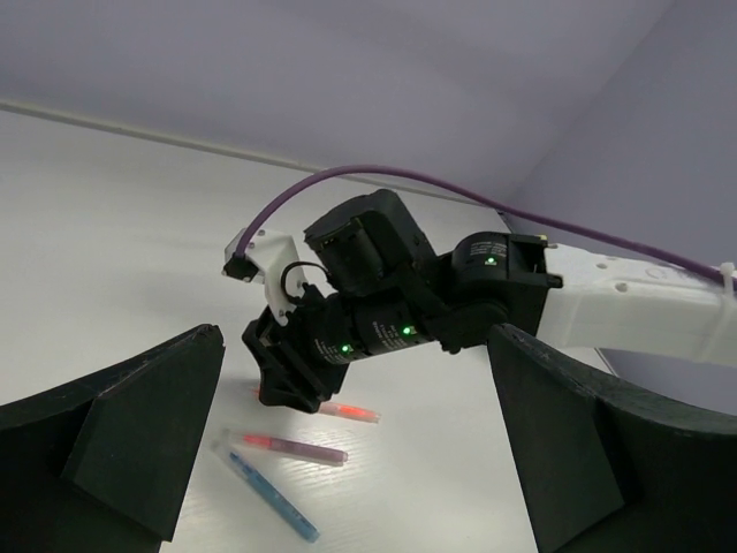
Prompt: Estimate how far from the lens the spot at [244, 313] is. Report lengths in millimetres.
Response: 520 mm

Prompt: How far back from the lens is the spot at [455, 409]? Report lengths in millimetres.
Response: 574 mm

Prompt: how far apart the spot at [394, 498] and the spot at [118, 230]
Report lengths in millimetres.
Response: 425 mm

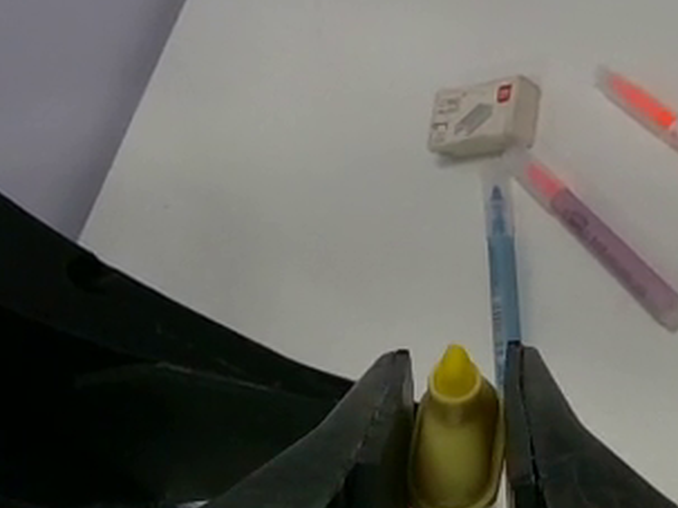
Prompt: Estimate how far from the lens the spot at [676, 198] is. Report lengths in millimetres.
Response: 331 mm

Prompt: How far back from the lens is the spot at [323, 155]? Report lengths in millimetres.
Response: 510 mm

Prompt: how far apart the spot at [12, 166] and the spot at [57, 289]
Report lengths in millimetres.
Response: 583 mm

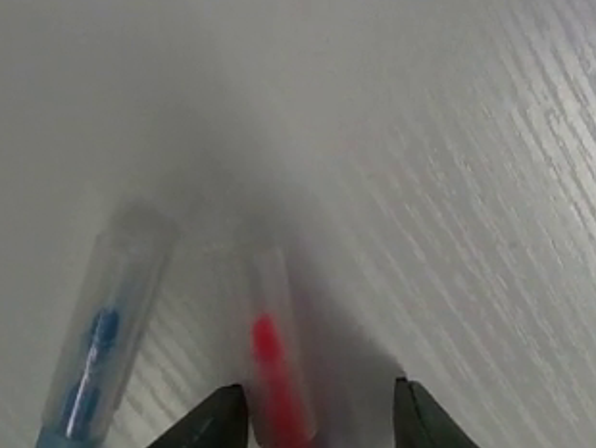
Prompt: Estimate how far from the lens the spot at [131, 60] is. Report lengths in millimetres.
Response: 139 mm

Prompt: How far back from the lens is the spot at [33, 325]? Report lengths in millimetres.
Response: 150 mm

Prompt: how far apart the spot at [60, 141] and the spot at [22, 414]
Report lengths in millimetres.
Response: 56 mm

